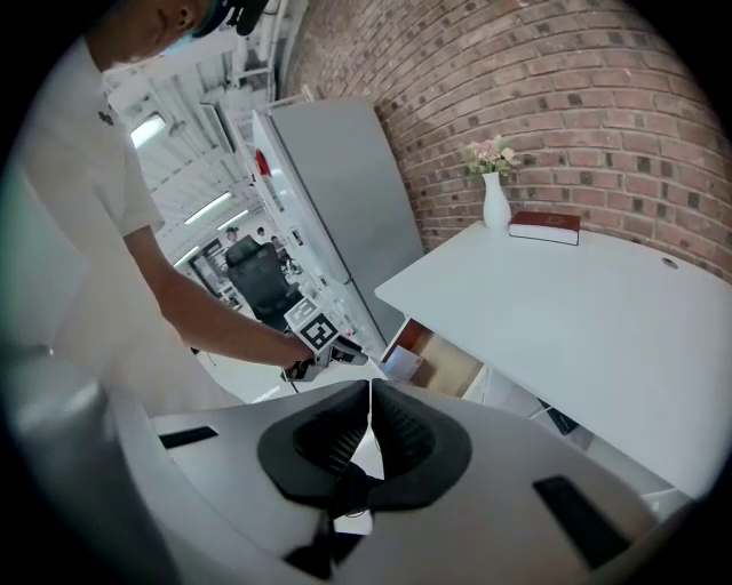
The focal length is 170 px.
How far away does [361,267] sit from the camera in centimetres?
91.8

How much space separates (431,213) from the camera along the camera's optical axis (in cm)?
94.8

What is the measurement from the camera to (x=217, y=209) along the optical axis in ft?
10.33

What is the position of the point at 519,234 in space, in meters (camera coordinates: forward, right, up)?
(0.451, 0.520, 0.194)

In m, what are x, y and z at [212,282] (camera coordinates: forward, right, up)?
(3.491, -3.883, 0.235)

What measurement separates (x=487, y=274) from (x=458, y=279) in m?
0.08

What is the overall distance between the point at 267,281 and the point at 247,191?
361.3cm

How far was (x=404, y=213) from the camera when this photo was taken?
3.122 feet

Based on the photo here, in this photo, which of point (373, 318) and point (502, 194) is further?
point (373, 318)

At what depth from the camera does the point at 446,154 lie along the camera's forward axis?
64.3 cm

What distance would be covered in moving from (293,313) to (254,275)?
4.890ft

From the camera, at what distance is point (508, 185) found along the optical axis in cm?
50.9

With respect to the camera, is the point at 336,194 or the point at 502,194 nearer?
the point at 502,194

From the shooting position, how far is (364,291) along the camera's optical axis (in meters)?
0.97

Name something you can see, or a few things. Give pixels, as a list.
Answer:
- red book (546, 226)

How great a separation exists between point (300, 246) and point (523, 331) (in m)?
1.36

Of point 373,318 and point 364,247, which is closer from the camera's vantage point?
point 364,247

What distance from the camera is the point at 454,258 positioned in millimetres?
522
